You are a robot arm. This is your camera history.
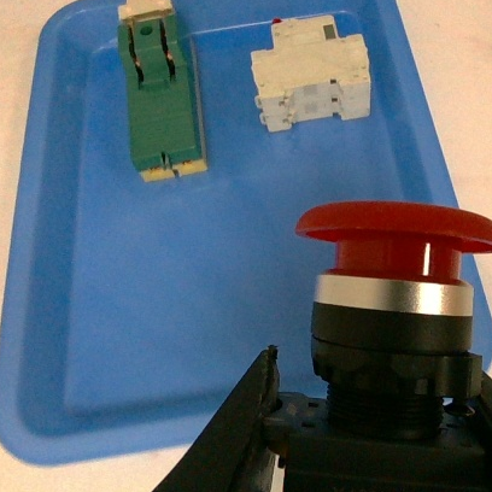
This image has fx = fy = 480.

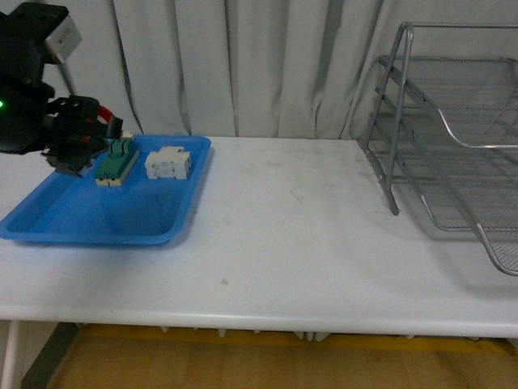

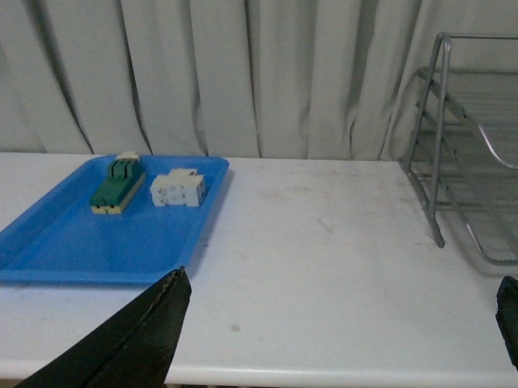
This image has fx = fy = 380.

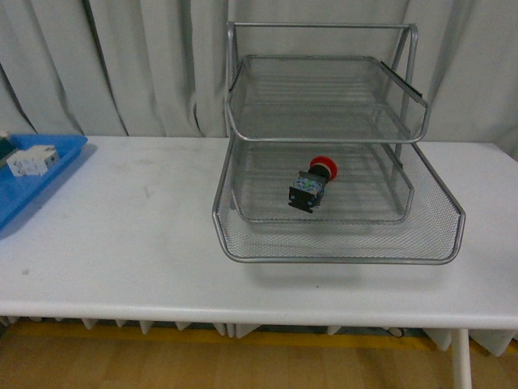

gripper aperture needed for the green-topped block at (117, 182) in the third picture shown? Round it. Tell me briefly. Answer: Looks like 6cm.
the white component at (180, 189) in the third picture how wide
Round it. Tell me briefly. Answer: Around 8cm across.
